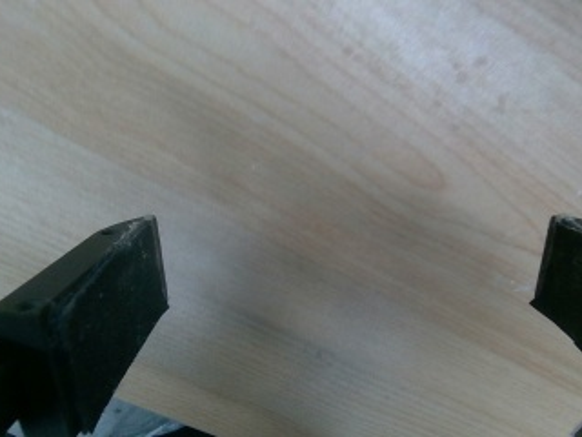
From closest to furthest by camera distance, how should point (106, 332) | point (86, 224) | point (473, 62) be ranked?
point (106, 332) → point (473, 62) → point (86, 224)

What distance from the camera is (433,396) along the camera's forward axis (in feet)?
0.482

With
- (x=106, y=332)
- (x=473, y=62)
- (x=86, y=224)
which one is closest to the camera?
(x=106, y=332)

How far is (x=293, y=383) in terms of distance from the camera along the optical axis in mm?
146

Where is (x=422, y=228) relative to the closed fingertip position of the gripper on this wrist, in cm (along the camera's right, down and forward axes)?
(2.4, -0.3, 1.6)

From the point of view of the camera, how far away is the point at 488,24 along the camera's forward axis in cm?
10.7

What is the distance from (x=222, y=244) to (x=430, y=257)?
0.227 feet

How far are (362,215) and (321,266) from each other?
22 mm

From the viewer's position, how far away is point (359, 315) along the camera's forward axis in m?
0.137

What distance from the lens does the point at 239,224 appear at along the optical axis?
0.129 meters

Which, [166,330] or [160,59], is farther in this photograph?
[166,330]

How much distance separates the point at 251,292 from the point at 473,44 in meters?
0.103

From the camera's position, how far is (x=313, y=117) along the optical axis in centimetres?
11.8

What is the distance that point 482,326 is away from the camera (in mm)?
138

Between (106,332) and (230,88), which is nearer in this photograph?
(106,332)

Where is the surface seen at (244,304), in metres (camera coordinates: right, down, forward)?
(-0.015, 0.030, 0.137)

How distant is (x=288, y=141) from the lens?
0.120 meters

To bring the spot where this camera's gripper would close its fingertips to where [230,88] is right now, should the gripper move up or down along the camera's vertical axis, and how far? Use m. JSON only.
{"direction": "up", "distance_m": 0.044}

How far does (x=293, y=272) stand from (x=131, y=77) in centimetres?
7.6

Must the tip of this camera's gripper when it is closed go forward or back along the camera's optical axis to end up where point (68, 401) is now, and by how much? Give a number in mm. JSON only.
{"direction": "back", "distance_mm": 49}

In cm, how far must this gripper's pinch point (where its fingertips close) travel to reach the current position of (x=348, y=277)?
2.6

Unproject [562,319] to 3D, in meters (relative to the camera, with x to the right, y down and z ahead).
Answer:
(0.058, 0.022, 0.079)

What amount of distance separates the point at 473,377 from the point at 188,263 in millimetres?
113

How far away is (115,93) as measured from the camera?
118 mm

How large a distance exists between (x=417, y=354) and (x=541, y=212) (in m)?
0.066

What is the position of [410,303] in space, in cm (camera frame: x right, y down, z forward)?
(4.2, 3.0, 13.5)

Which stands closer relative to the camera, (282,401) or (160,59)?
(160,59)
